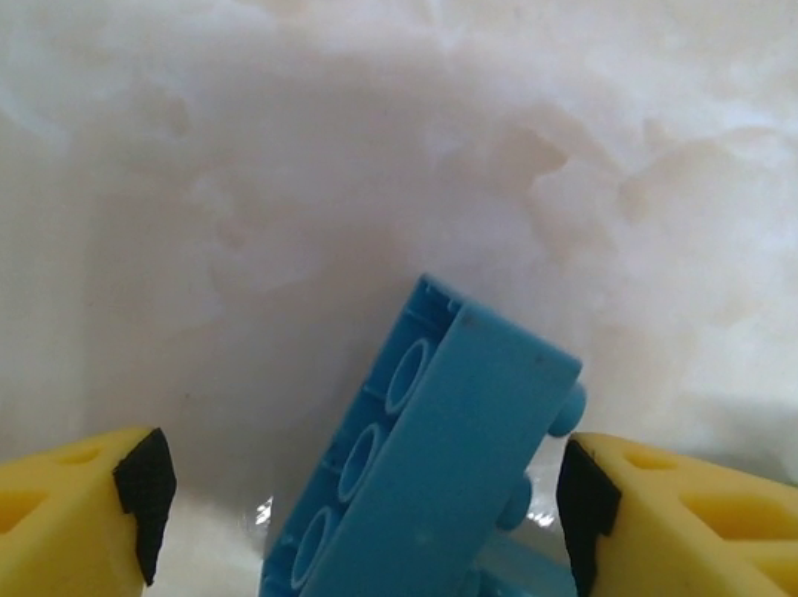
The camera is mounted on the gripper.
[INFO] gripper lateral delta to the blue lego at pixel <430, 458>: right by 9 millimeters
